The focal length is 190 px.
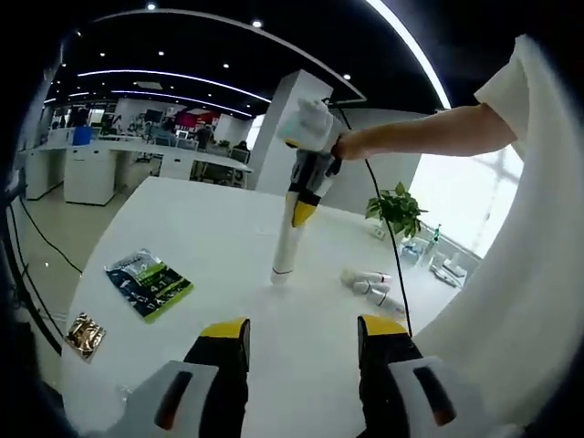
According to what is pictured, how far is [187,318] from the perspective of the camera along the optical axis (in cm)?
22.9

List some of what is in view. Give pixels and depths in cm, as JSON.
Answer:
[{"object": "white tube", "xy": [286, 246], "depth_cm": 33.7}, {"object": "white table", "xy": [219, 246], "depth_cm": 45.1}, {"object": "bare forearm", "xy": [429, 139], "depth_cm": 21.0}, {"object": "green packet", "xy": [148, 282], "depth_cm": 24.5}]

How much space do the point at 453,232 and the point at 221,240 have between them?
2527 mm

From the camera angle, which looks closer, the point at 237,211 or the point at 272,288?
the point at 272,288

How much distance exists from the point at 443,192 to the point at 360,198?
4.345 ft

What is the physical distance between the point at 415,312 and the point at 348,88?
3.50 m

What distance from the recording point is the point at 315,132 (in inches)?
9.23

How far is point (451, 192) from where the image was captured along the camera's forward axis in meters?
1.88

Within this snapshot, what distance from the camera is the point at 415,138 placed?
221 millimetres

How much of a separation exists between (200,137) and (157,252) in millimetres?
4145

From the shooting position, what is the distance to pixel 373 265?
677 mm

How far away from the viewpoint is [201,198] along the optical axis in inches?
28.62

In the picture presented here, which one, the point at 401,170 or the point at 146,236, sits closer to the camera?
the point at 146,236

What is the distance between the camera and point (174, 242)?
1.269ft

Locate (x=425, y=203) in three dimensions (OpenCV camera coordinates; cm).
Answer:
(167.9, -36.4, 218.1)

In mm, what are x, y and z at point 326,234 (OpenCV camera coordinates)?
(113, 13, 849)

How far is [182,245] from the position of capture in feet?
1.28

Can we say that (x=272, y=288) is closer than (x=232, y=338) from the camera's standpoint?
No
